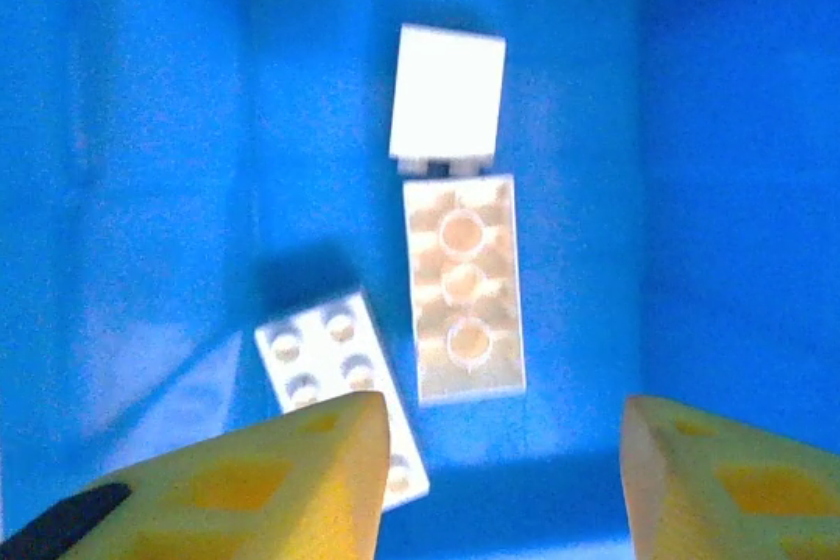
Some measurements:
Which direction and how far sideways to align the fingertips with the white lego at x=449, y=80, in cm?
1.7cm left.

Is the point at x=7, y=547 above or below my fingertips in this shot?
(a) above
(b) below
(b) below

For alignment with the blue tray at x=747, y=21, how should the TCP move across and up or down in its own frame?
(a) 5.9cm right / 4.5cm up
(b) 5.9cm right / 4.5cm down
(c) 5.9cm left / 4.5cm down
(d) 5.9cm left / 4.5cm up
(a) 5.9cm right / 4.5cm up

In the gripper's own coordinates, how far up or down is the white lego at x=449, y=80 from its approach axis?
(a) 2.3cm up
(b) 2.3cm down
(a) 2.3cm up

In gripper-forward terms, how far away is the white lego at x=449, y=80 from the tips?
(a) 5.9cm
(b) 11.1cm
(b) 11.1cm

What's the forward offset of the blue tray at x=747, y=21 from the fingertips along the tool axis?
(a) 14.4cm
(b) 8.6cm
(b) 8.6cm

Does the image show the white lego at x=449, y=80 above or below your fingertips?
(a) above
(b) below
(a) above

